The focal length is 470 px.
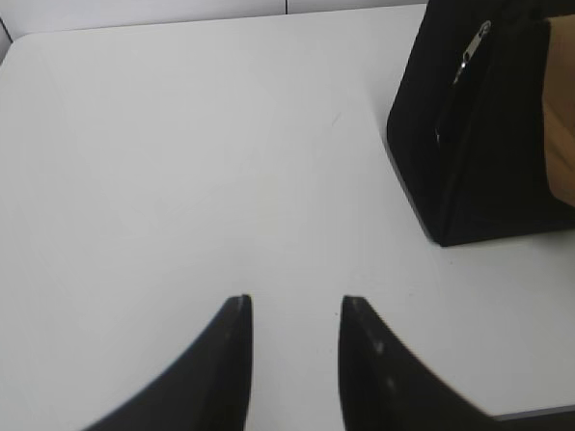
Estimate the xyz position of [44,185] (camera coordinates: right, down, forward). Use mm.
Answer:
(-256, -32, 503)

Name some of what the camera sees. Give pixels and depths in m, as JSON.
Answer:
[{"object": "zipper", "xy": [474, 46], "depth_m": 0.326}]

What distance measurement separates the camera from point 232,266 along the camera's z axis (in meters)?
0.434

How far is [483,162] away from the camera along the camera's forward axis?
37.3 centimetres

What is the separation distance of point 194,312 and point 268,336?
68mm

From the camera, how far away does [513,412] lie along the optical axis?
1.133ft

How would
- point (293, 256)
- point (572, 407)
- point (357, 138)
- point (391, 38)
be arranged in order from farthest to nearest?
point (391, 38) > point (357, 138) > point (293, 256) > point (572, 407)

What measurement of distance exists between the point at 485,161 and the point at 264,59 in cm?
38.8

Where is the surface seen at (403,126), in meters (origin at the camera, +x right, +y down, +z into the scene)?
(0.115, -0.088, 0.469)

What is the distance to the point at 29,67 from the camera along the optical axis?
655 mm

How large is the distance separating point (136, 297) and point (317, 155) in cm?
24.4

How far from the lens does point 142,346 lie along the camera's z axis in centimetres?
38.5

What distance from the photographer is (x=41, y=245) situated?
45.2 cm

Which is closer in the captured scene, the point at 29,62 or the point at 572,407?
the point at 572,407

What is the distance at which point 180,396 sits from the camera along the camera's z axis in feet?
0.247

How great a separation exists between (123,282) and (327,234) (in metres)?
0.191

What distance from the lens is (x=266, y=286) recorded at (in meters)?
0.419

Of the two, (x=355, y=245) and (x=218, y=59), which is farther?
(x=218, y=59)
